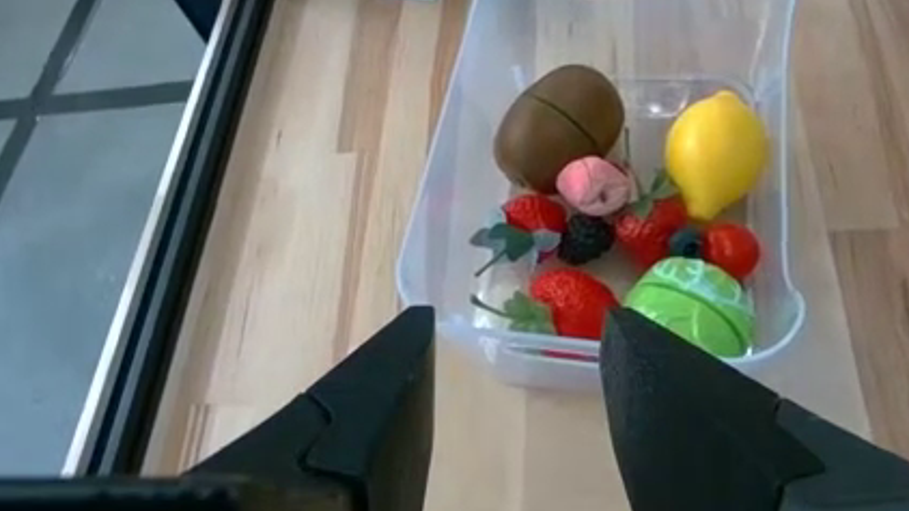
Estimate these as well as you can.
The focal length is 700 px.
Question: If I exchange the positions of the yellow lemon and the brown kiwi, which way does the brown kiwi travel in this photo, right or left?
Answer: right

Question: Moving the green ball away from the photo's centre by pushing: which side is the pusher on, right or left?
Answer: left

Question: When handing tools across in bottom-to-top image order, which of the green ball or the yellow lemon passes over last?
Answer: the yellow lemon

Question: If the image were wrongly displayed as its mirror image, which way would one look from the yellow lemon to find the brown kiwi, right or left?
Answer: right

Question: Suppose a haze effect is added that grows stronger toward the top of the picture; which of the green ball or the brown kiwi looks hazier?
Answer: the brown kiwi

